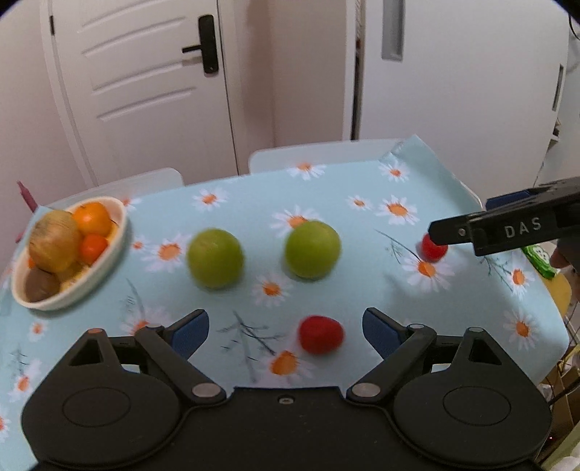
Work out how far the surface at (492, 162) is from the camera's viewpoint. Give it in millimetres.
about 583 millimetres
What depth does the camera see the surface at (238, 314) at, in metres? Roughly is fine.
about 0.23 metres
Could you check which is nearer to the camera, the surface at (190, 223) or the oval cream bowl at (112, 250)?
the oval cream bowl at (112, 250)
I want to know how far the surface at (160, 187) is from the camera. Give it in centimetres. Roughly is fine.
about 37 centimetres
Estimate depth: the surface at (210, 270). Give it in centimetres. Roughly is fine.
about 23 centimetres
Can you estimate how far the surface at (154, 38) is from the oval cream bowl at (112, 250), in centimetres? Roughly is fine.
about 107 centimetres
